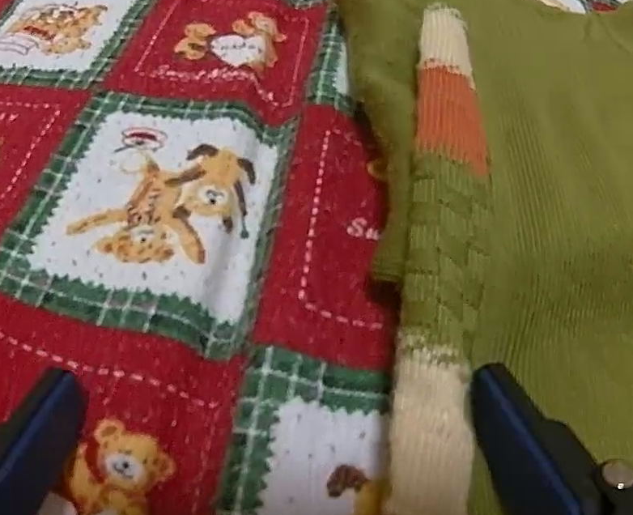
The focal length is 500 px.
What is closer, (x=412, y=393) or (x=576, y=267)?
(x=412, y=393)

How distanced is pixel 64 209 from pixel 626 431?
17.3 cm

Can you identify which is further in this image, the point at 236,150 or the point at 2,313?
the point at 236,150

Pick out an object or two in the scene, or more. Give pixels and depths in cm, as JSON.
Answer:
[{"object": "bed", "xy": [121, 202], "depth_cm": 14.6}]

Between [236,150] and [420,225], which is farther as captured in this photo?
[236,150]

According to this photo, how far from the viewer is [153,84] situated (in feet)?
0.60

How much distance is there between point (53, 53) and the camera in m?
0.19

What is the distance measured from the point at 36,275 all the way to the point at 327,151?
101mm

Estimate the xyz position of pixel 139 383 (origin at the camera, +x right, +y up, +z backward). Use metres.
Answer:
(-0.043, -0.031, -0.112)

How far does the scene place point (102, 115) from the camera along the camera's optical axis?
0.17 meters

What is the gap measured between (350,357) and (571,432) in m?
0.06

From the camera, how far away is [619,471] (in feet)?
0.23

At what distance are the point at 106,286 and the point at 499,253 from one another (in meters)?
0.10

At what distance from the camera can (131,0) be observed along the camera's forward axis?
0.722 ft

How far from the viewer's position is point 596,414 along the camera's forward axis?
0.342 ft

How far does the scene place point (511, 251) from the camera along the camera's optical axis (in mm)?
121

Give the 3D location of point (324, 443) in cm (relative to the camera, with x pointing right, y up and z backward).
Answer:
(0.3, -4.2, -10.6)

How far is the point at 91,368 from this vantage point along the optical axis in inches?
4.44
